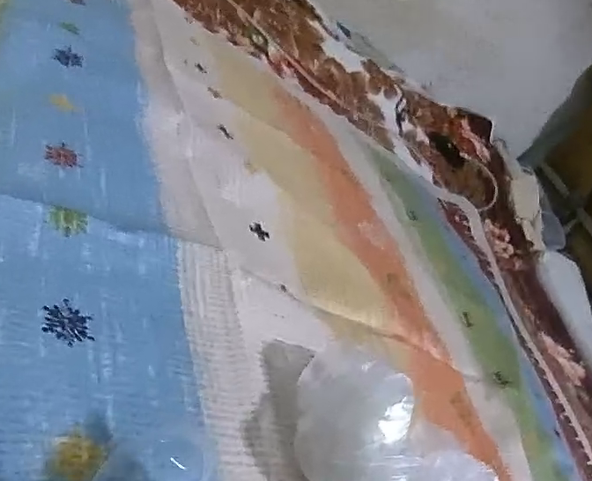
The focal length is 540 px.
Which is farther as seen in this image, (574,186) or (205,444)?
(574,186)

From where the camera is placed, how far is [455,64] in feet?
3.753

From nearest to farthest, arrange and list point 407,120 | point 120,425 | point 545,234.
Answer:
point 120,425 < point 407,120 < point 545,234

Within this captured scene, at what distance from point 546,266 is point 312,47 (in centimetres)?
67.4

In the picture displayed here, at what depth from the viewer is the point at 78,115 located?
0.313 meters

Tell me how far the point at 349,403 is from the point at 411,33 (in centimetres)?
101.3

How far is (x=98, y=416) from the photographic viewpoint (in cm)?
18.4

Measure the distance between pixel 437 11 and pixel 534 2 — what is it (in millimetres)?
247

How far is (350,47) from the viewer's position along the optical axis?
96.1 cm

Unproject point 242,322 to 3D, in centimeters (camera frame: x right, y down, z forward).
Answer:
(-2.8, 4.4, 28.4)

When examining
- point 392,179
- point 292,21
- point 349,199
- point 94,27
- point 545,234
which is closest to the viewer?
point 94,27

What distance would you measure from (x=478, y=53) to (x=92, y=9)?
92.8 cm

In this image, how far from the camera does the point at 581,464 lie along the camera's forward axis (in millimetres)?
626

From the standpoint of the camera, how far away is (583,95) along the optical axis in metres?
1.231

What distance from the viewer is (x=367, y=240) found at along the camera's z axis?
526mm

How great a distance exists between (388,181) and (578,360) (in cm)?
55.9

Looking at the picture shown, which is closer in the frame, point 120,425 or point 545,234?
point 120,425

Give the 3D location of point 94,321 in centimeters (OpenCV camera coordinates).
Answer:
(-8.4, 3.2, 21.5)

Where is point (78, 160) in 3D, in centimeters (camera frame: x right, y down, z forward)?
(-11.7, -4.9, 28.2)

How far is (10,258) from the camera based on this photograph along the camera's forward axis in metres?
0.205

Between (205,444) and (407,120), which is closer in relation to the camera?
(205,444)

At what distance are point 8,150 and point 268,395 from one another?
0.184 metres

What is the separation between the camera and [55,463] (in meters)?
0.158
